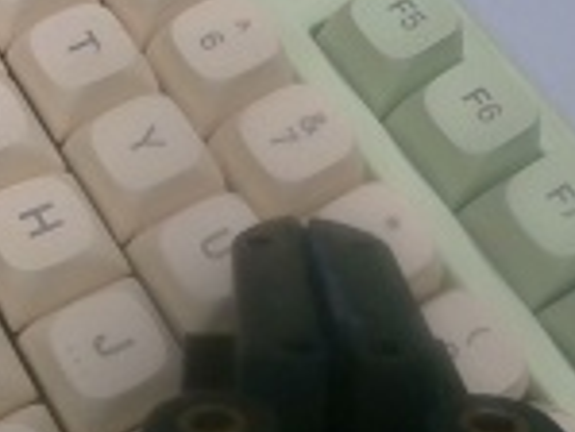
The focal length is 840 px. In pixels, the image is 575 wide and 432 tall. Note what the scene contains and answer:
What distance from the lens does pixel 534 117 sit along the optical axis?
125 millimetres

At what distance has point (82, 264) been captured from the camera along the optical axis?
10.5 centimetres

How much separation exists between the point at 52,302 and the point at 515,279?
6.4 centimetres

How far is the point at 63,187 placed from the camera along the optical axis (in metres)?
0.11

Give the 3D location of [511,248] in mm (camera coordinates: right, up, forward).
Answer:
(31, -5, 120)

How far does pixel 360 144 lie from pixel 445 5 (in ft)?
0.09

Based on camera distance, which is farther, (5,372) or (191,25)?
(191,25)

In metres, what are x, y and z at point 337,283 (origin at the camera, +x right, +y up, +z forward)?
(0.005, -0.007, 0.085)

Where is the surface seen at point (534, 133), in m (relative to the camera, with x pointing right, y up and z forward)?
(0.036, 0.012, 0.125)

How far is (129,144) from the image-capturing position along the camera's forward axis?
0.12 metres

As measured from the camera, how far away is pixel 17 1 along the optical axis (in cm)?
12.3

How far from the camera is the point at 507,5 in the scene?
19.9 cm

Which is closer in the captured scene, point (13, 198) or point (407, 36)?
point (13, 198)

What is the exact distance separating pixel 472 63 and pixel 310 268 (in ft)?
0.18

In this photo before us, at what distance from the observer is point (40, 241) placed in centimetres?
10.5

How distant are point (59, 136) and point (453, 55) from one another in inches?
2.38

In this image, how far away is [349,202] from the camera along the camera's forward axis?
0.377ft

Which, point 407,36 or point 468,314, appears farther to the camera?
point 407,36

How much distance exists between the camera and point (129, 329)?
0.10 meters

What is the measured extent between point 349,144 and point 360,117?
0.01 metres

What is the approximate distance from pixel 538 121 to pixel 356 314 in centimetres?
5.9
